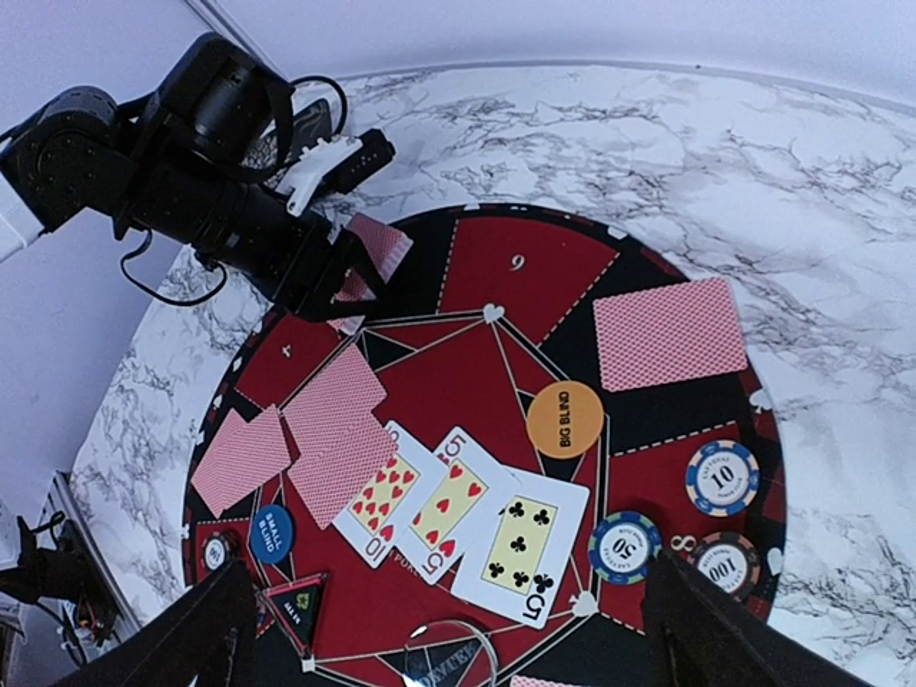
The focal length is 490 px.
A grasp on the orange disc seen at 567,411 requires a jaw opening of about 0.047 meters.
